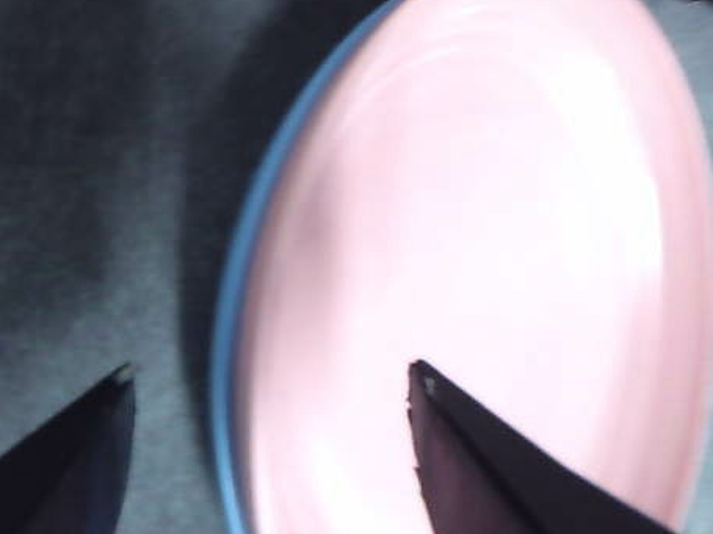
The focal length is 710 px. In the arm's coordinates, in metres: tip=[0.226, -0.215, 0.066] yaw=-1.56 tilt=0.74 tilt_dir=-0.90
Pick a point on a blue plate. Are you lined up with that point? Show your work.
Blue plate: pixel (224, 309)
Where the gripper would land if lowered straight down: (247, 378)
Error right in the picture ≈ -0.001 m
Error up in the picture ≈ 0.012 m
Picture right, in the arm's axes = (cos(yaw), sin(yaw)) = (cos(-1.56), sin(-1.56)) = (0.011, -1.000)
Picture up, in the arm's axes = (-sin(yaw), cos(yaw)) = (1.000, 0.011)
Move = error right · picture right + error up · picture up = -0.001 · (0.011, -1.000) + 0.012 · (1.000, 0.011) = (0.012, 0.001) m
Goal = tip + move = (0.226, -0.215) + (0.012, 0.001) = (0.238, -0.214) m
Distance to move = √(0.012² + 0.001²) = 0.012 m
Lined up (within 0.02 m)? 0.012 < 0.02, so yes
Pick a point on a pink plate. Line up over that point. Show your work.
Pink plate: pixel (481, 262)
Where the gripper would land if lowered straight down: (247, 378)
Error right in the picture ≈ 0.098 m
Error up in the picture ≈ 0.021 m
Picture right, in the arm's axes = (cos(yaw), sin(yaw)) = (cos(-1.56), sin(-1.56)) = (0.011, -1.000)
Picture up, in the arm's axes = (-sin(yaw), cos(yaw)) = (1.000, 0.011)
Move = error right · picture right + error up · picture up = 0.098 · (0.011, -1.000) + 0.021 · (1.000, 0.011) = (0.022, -0.098) m
Goal = tip + move = (0.226, -0.215) + (0.022, -0.098) = (0.248, -0.313) m
Distance to move = √(0.022² + (-0.098)²) = 0.100 m
Lined up to begin with (within 0.02 m)? 0.100 ≥ 0.02, so no
